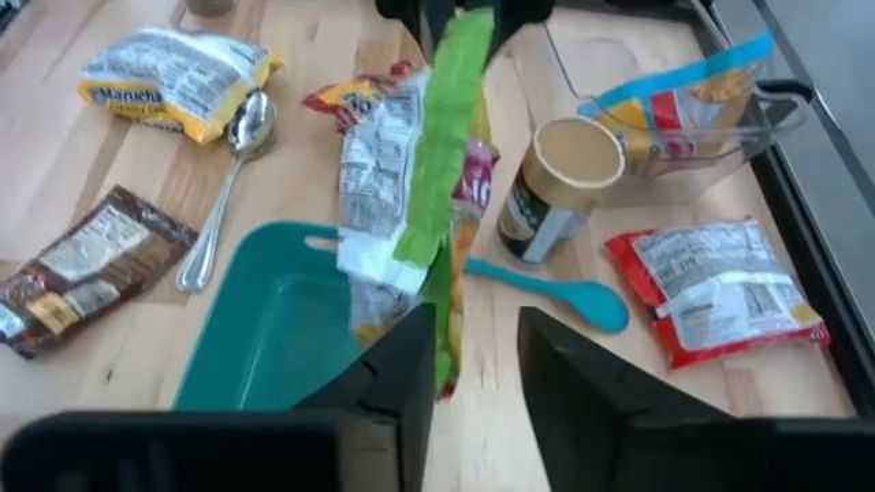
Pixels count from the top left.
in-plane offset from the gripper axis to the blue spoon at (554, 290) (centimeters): right: 7.9, down: 9.4
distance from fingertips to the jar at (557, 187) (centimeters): 17.8
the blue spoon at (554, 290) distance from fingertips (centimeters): 24.4
